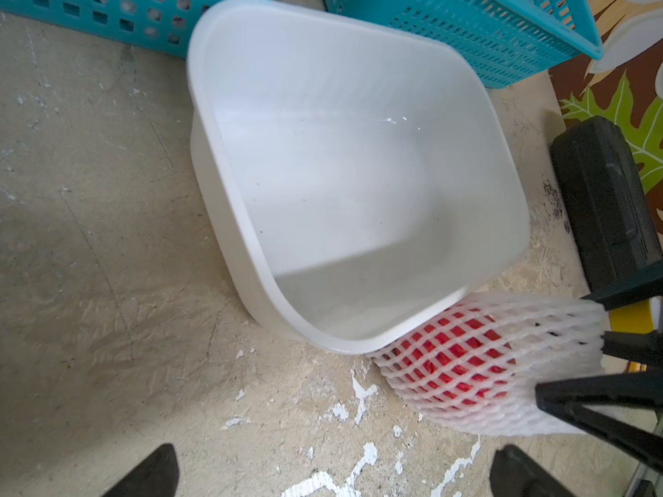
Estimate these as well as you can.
the red apple seen at <452, 347> left-right offset from the jaws ... right 6.4cm
approach-axis distance from the fingertips to the red apple seen at <452, 347> ... 8.3cm
